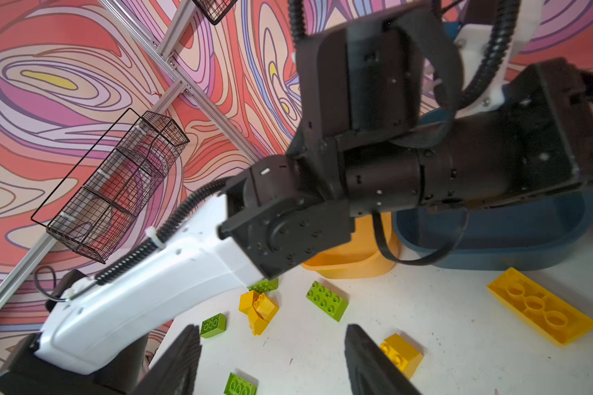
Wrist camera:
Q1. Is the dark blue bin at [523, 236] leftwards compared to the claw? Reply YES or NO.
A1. NO.

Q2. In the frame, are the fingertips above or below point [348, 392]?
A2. Above.

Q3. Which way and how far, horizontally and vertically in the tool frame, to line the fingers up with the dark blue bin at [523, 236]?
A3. Right: 297 millimeters; down: 62 millimeters.

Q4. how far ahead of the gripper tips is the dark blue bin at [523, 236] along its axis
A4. 157 millimeters.

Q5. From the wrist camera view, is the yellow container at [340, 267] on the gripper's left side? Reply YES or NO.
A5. NO.

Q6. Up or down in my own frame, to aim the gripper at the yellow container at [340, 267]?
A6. Down.

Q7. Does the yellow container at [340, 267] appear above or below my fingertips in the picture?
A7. Above.

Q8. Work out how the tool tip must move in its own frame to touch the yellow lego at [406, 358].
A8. Right: 156 millimeters; down: 170 millimeters; forward: 94 millimeters.

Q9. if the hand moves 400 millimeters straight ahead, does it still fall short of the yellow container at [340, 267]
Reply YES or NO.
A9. NO.

